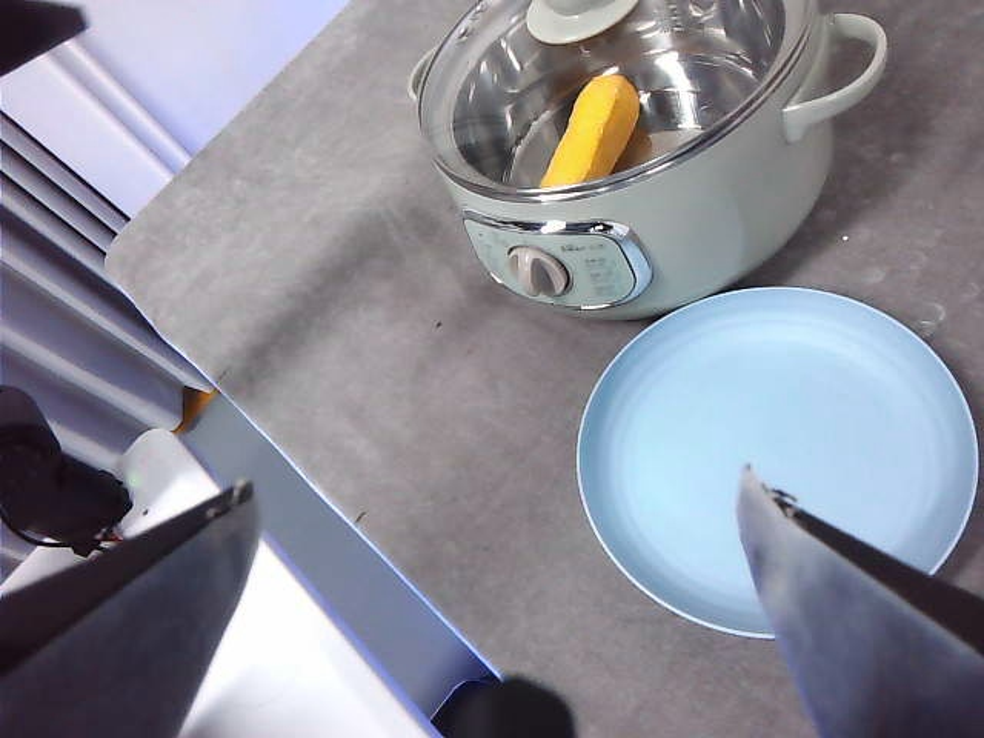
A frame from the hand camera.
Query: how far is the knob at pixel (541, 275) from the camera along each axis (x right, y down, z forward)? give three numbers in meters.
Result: (0.022, -0.055, 0.414)
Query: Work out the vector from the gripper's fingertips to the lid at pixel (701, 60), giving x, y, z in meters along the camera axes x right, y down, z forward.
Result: (0.135, -0.235, 0.342)
